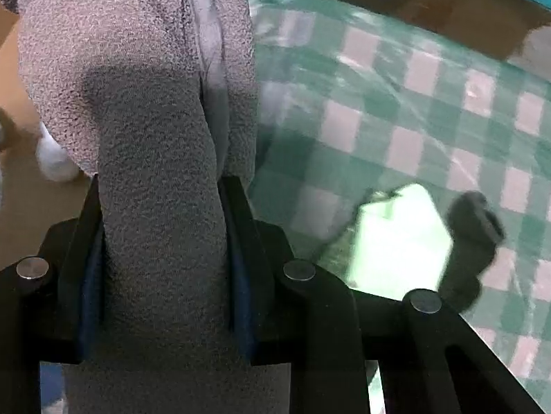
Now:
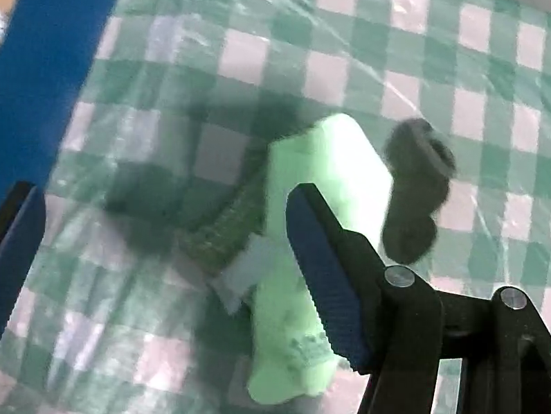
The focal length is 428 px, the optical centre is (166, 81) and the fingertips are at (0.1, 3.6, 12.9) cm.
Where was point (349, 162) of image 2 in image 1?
[420, 227]
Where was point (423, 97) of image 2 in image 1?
[482, 173]
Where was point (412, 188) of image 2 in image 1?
[467, 252]
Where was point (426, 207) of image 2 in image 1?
[475, 268]
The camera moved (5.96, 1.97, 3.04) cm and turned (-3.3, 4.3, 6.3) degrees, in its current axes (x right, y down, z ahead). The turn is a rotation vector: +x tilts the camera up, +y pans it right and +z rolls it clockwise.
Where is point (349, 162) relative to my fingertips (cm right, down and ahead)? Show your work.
In image 1: (420, 227)
Lens distortion: too large to triangulate
Depth ≈ 24.2 cm
Right of the camera ≈ 11.3 cm
Down from the camera ≈ 5.0 cm
From the fingertips = (right, down, depth) - fingertips = (11.3, 5.0, 24.2) - (0.1, 3.6, 12.9) = (11.2, 1.4, 11.3) cm
Between the fingers? no
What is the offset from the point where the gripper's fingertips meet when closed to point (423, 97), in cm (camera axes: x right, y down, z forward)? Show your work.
In image 1: (482, 173)
Lens distortion: too large to triangulate
Depth ≈ 26.7 cm
Right of the camera ≈ 18.5 cm
Down from the camera ≈ 1.1 cm
From the fingertips = (right, down, depth) - fingertips = (18.5, 1.1, 26.7) - (0.1, 3.6, 12.9) = (18.4, -2.5, 13.8) cm
Between the fingers? no
